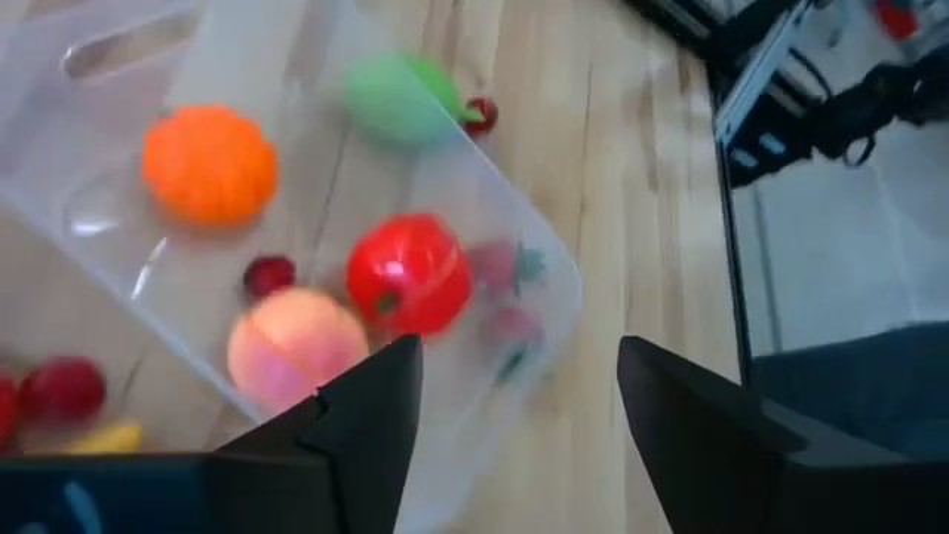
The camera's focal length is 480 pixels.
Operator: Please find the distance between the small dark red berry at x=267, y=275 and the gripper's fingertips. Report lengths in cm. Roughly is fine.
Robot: approximately 14 centimeters
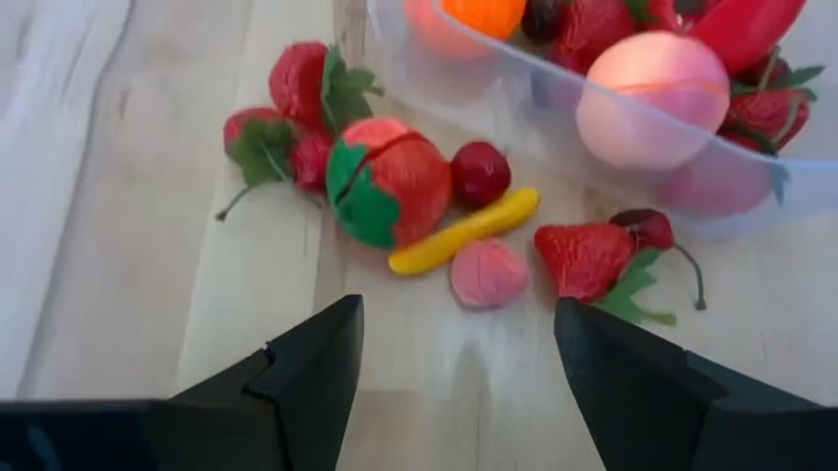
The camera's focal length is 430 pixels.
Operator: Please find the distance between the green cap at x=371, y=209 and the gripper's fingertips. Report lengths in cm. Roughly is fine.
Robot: approximately 5 centimeters
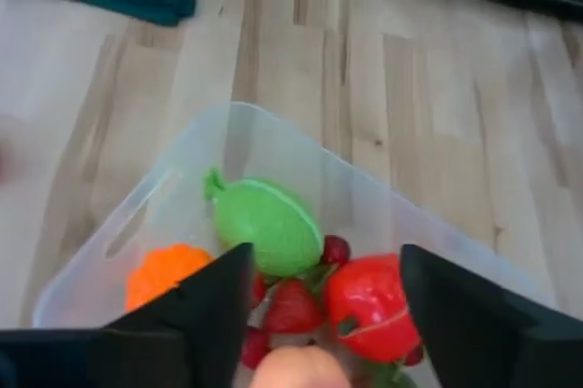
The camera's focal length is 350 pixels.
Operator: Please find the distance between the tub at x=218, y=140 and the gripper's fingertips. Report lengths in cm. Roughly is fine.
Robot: approximately 17 centimeters
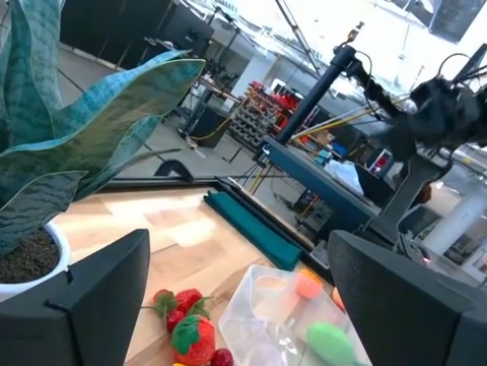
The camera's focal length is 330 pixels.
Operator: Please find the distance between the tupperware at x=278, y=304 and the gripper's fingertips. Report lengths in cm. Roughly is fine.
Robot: approximately 45 centimeters
